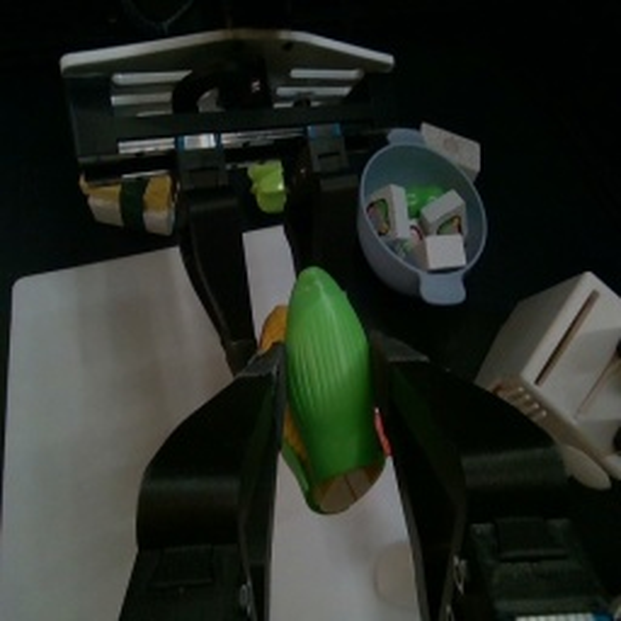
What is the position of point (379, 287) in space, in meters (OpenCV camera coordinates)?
(0.062, -0.016, 0.339)

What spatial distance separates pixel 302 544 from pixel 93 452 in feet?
0.483

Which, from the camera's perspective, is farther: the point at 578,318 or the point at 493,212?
the point at 493,212

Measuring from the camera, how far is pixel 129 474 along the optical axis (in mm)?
252

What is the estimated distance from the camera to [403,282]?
11.67 inches

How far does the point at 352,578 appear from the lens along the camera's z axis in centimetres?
24.1

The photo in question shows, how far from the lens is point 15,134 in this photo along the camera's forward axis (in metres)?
0.369

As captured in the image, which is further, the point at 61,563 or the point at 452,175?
the point at 452,175

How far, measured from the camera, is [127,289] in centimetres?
31.0

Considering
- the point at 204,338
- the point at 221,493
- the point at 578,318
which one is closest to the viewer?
the point at 221,493

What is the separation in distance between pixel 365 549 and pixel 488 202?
0.978 ft

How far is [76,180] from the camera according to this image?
354mm

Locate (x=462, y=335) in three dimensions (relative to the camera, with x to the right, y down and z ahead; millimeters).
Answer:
(131, 16, 327)

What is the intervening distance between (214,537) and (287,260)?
276mm

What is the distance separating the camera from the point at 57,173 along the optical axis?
0.355 metres

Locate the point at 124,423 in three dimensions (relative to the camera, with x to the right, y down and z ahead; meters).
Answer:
(-0.130, 0.059, 0.265)

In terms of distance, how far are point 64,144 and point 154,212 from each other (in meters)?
0.139

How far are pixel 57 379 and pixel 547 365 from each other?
1.071 ft

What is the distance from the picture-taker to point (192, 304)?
1.022 feet

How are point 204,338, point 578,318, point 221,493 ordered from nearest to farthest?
point 221,493 → point 578,318 → point 204,338

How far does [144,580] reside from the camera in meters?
0.067

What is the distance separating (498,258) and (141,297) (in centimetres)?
32.9

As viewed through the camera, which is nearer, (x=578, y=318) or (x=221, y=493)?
(x=221, y=493)
